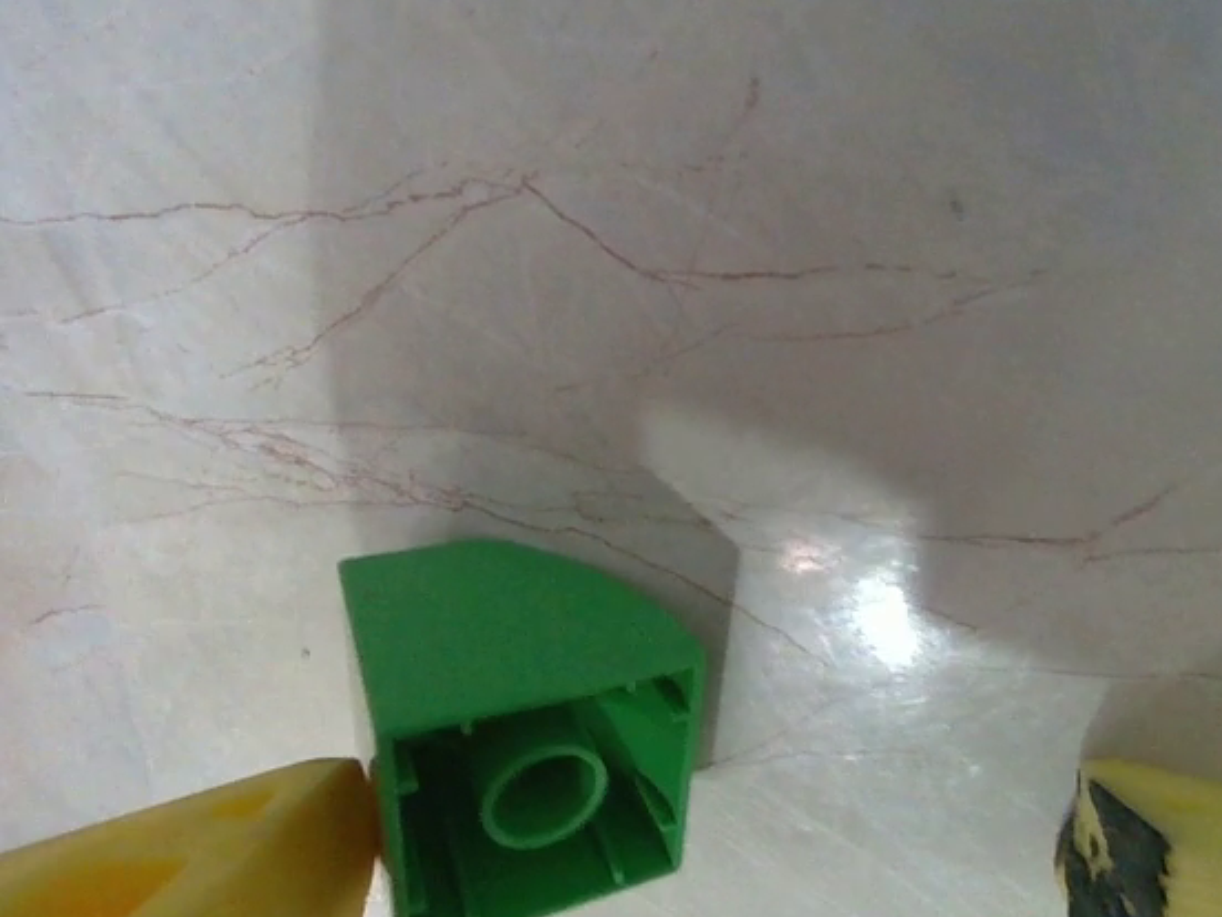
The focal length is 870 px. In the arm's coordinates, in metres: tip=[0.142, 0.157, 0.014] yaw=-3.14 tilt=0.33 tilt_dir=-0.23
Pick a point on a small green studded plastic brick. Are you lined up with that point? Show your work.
Small green studded plastic brick: at (534, 689)
Spot straight below the gripper: (711, 798)
Gap right in the image ≈ -0.013 m
Gap up in the image ≈ 0.019 m
Image right, in the arm's axes = (cos(yaw), sin(yaw)) = (cos(-3.14), sin(-3.14)) = (-1.000, -0.002)
Image up, in the arm's axes = (-sin(yaw), cos(yaw)) = (0.002, -1.000)
Move = gap right · image right + gap up · image up = -0.013 · (-1.000, -0.002) + 0.019 · (0.002, -1.000) = (0.013, -0.019) m
Goal = tip + move = (0.142, 0.157) + (0.013, -0.019) = (0.155, 0.138) m
Distance to move = √(0.013² + (-0.019)²) = 0.023 m
Lined up (within 0.02 m)? 0.023 ≥ 0.02, so no
